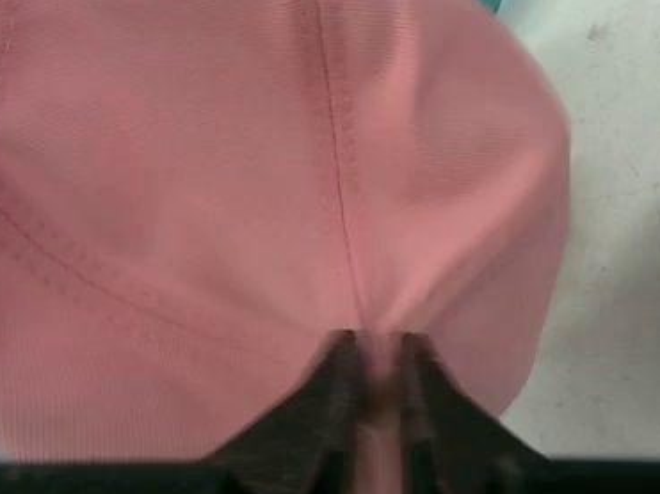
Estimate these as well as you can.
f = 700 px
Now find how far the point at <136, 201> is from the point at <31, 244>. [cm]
2.4 centimetres
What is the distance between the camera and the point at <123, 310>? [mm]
163 millimetres
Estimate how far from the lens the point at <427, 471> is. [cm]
7.4 centimetres
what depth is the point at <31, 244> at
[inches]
6.3 inches
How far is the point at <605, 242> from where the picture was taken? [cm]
38.9 centimetres
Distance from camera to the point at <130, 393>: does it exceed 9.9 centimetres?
Yes
